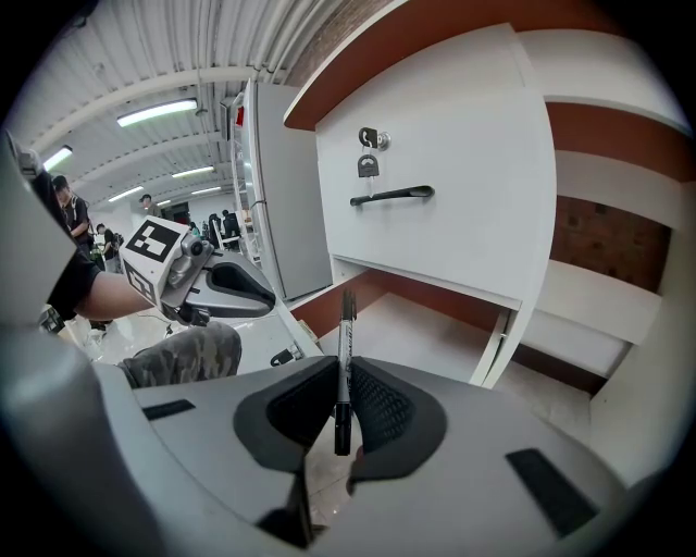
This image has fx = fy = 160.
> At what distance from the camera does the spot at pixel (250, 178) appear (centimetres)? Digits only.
86.5
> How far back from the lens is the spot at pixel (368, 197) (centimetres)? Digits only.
19.2
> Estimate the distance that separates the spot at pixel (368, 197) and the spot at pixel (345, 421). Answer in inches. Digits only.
8.8
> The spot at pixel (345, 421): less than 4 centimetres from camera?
No
